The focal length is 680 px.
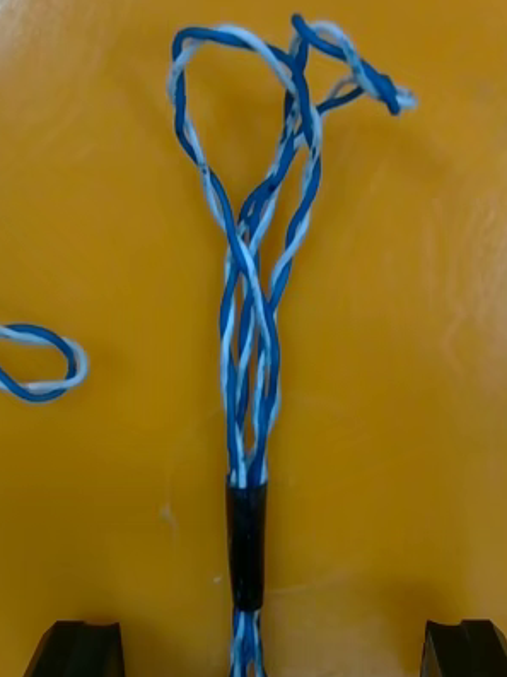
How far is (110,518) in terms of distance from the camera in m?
0.102

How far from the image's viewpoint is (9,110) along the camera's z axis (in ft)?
0.297

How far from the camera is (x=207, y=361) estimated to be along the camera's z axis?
0.321 ft

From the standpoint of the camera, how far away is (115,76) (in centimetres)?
9.0

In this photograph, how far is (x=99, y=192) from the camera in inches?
3.66

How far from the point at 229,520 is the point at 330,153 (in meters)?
0.055

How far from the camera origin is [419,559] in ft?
0.344

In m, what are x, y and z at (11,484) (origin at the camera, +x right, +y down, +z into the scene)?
(-0.036, 0.021, 0.101)

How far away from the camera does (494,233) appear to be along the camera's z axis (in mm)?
95

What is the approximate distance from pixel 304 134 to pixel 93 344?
0.136ft

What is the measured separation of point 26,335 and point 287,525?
0.048 m

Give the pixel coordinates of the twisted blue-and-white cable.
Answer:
[248,332]

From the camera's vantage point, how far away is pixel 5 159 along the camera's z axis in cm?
9.2

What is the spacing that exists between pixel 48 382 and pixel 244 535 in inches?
1.43

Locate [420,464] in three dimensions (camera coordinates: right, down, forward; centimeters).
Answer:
(2.5, 1.9, 10.2)
